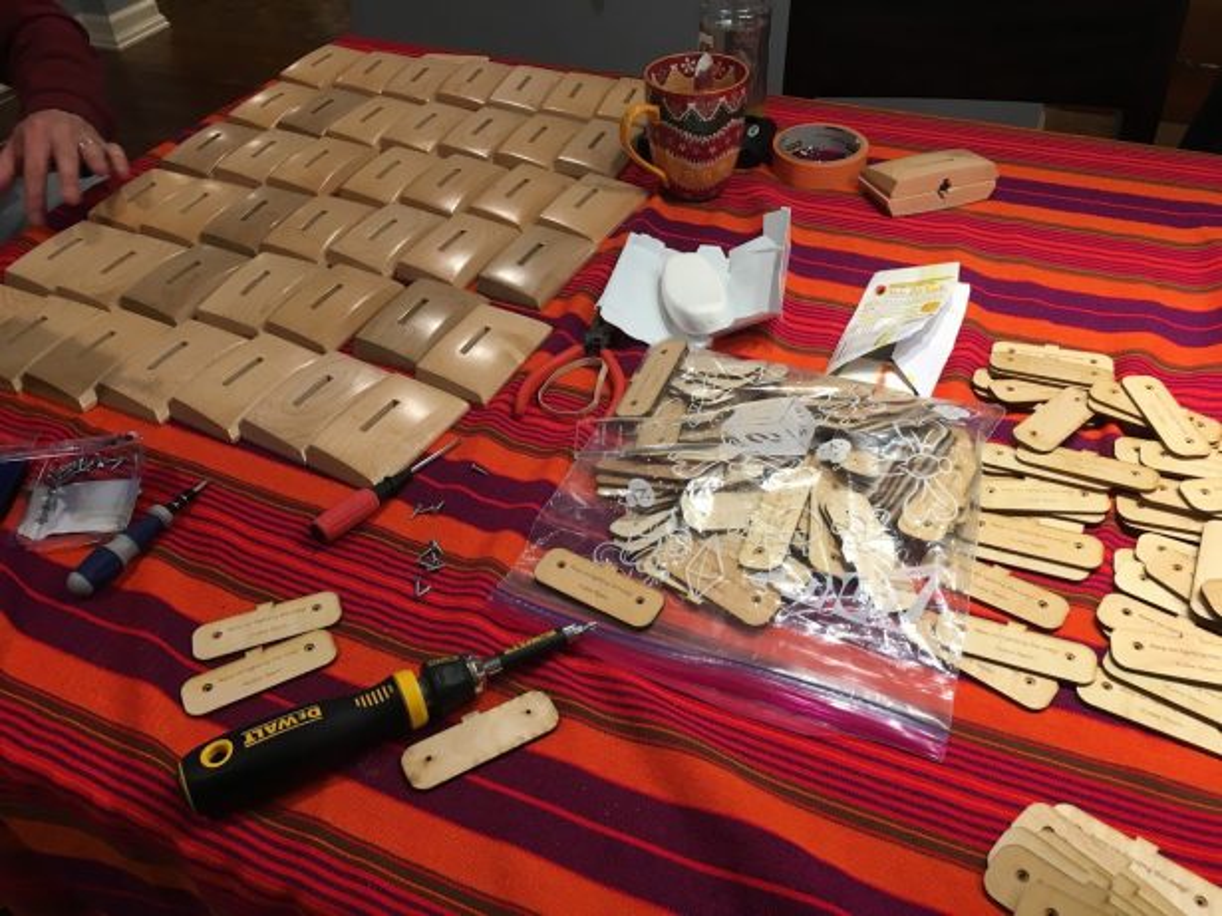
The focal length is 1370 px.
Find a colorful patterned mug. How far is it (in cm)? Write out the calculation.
Pixel: (690, 122)
Edges: (678, 197), (700, 52)
Size in pixels = √((700 − 678)² + (197 − 52)²) = 147 px
Real size ≈ 11.2 cm
Distance = focal length × real size ÷ size in pixels = 1370 × 11.2 ÷ 147 = 104.4 cm
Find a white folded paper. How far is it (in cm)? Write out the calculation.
Pixel: (710, 312)
Edges: (599, 308), (787, 267)
Size in pixels = √((787 − 599)² + (308 − 267)²) = 192 px
Real size ≈ 13.7 cm
Distance = focal length × real size ÷ size in pixels = 1370 × 13.7 ÷ 192 = 97.8 cm
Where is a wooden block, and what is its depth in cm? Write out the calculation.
Pixel: (382, 430)
Edges: (312, 467), (454, 396)
Size in pixels = √((454 − 312)² + (467 − 396)²) = 159 px
Real size ≈ 10.0 cm
Distance = focal length × real size ÷ size in pixels = 1370 × 10.0 ÷ 159 = 86.2 cm
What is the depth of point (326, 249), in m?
1.029
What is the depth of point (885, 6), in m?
1.276
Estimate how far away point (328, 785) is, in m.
0.695
